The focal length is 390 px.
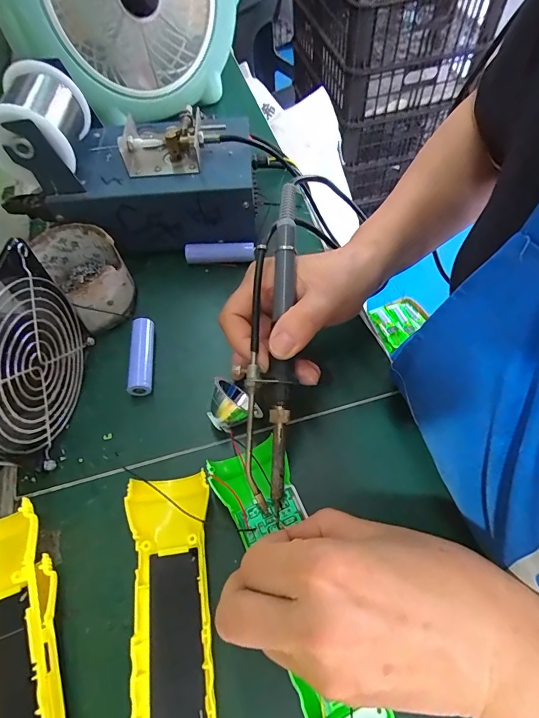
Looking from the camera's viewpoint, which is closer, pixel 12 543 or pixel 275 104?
pixel 12 543

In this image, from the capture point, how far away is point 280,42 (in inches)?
85.75

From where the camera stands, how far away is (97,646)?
0.23 meters

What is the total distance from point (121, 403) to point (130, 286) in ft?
0.35

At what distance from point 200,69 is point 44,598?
1.869 ft

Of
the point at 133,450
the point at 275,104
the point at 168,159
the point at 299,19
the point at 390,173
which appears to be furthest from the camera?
the point at 299,19

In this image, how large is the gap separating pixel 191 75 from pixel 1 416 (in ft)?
1.53

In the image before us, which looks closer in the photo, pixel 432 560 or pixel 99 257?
pixel 432 560

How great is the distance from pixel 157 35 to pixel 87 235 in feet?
1.01

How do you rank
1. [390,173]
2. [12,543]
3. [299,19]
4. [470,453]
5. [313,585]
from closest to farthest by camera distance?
[313,585], [470,453], [12,543], [390,173], [299,19]

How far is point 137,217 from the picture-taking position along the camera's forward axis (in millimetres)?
349

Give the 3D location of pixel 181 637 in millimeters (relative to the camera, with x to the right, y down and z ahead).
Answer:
(-83, 261, 367)

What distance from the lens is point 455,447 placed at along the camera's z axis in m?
0.22

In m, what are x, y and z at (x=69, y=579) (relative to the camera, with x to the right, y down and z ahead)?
(-0.126, 0.139, 0.247)

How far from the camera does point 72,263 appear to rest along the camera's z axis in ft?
1.19

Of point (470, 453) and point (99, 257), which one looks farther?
point (99, 257)

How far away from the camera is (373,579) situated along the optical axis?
0.16 metres

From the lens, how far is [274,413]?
0.24m

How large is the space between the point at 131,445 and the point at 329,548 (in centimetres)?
18.0

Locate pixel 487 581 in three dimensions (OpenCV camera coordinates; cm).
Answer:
(9.0, 9.2, 16.1)

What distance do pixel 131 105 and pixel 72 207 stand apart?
205 millimetres

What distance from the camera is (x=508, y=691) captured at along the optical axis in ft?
0.47

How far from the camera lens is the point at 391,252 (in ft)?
0.95
